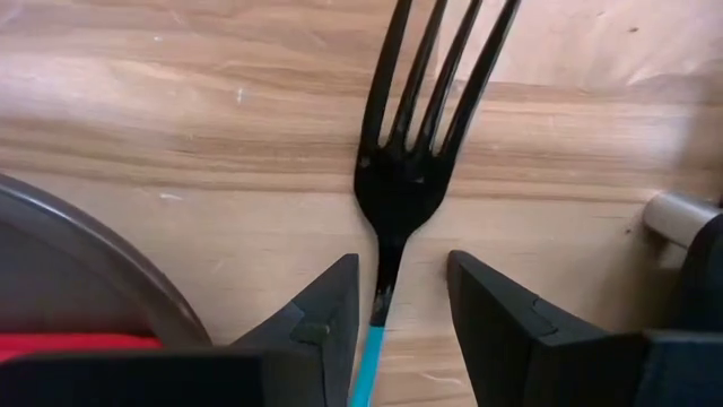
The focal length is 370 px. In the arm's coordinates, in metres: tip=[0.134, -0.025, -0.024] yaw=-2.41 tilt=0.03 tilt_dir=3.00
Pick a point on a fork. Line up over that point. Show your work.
Fork: at (402, 175)
Where the gripper would land: (403, 267)
Error right in the image ≈ -0.001 m
Error up in the image ≈ 0.029 m
Image right, in the arm's axes = (cos(yaw), sin(yaw)) = (cos(-2.41), sin(-2.41)) = (-0.744, -0.668)
Image up, in the arm's axes = (-sin(yaw), cos(yaw)) = (0.668, -0.744)
Move = error right * image right + error up * image up = -0.001 * (-0.744, -0.668) + 0.029 * (0.668, -0.744) = (0.020, -0.021) m
New position = tip + move = (0.134, -0.025) + (0.020, -0.021) = (0.154, -0.046) m
Length of the move = sqrt(0.020^2 + (-0.021)^2) = 0.029 m
Lined up already (within 0.02 m)? 0.029 >= 0.02, so no
